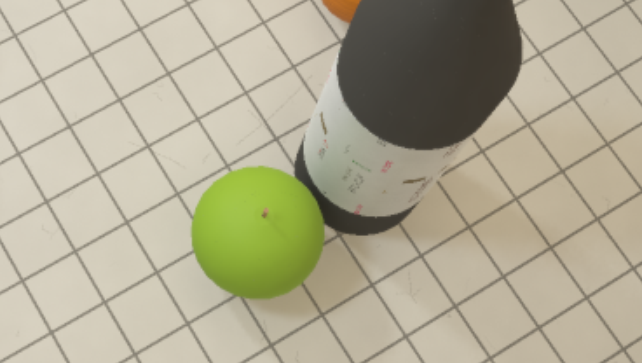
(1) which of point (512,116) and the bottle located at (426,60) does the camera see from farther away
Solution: Point (512,116) is more distant.
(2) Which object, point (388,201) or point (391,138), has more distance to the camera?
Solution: Point (388,201), by depth.
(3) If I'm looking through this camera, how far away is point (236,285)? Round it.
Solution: The depth is 61 centimetres.
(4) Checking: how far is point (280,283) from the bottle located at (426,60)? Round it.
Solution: Estimated: 18 centimetres.
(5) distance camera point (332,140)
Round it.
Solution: About 57 centimetres.
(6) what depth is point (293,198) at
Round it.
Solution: That's 61 centimetres.
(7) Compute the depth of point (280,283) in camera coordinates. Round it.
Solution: 61 centimetres.
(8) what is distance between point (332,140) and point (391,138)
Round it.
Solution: Somewhere around 6 centimetres.
